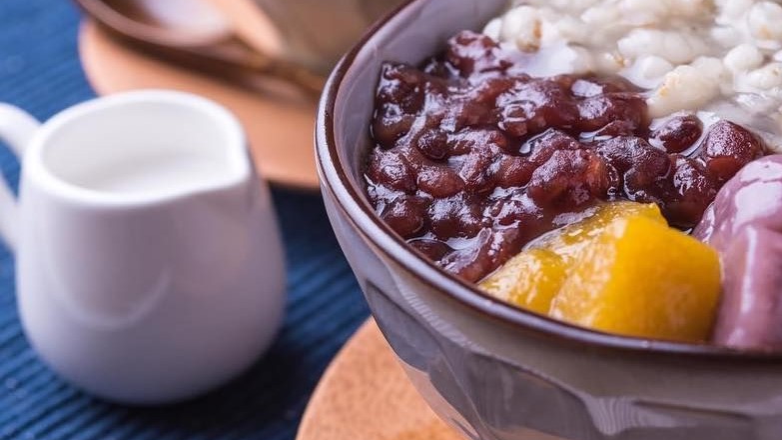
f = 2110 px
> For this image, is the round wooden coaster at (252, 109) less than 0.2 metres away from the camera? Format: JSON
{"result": false}
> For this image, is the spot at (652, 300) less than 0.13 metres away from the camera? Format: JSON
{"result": false}
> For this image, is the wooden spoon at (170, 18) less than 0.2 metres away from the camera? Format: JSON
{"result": false}
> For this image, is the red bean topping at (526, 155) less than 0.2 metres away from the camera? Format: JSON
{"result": false}
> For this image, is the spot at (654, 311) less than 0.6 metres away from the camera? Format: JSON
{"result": true}
